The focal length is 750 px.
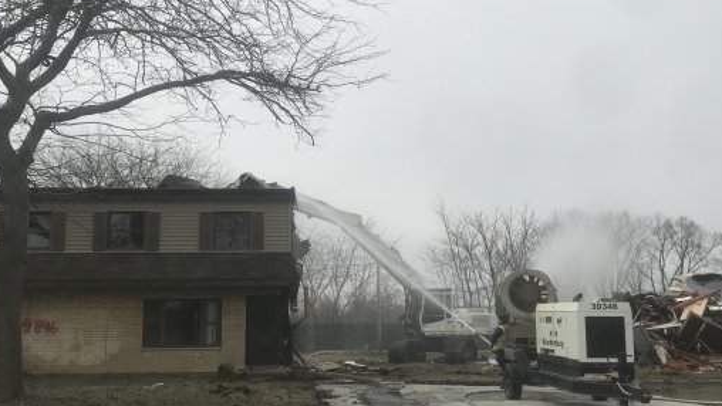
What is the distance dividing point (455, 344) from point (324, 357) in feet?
29.2

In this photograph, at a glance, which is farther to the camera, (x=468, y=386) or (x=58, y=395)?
(x=468, y=386)

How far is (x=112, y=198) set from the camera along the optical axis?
76.8 feet

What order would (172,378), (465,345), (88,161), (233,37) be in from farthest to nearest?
(465,345) → (172,378) → (88,161) → (233,37)

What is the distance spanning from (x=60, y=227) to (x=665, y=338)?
20.3 m

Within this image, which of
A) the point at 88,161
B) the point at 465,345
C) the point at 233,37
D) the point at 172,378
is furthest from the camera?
the point at 465,345

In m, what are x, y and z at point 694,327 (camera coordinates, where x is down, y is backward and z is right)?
(4.14, -25.06, 11.07)

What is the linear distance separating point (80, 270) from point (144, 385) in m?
6.01

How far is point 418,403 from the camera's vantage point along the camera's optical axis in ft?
47.0

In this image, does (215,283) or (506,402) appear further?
(215,283)

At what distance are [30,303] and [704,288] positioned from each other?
26383mm

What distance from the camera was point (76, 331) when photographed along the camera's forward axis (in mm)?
22846

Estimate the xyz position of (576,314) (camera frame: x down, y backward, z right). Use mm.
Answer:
(1833, -12341, 3533)

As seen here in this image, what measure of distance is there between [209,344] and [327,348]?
79.5 ft

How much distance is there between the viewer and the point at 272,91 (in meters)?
13.8

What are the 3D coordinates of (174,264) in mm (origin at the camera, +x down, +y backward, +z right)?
(1901, -22851, -5744)

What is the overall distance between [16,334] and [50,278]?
9.95m

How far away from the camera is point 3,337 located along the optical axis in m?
12.8

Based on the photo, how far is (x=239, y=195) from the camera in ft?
77.3

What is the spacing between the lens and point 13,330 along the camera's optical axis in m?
12.9

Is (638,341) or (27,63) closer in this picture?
(27,63)

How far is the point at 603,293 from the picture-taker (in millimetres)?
29156

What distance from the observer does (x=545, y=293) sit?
15.3 m
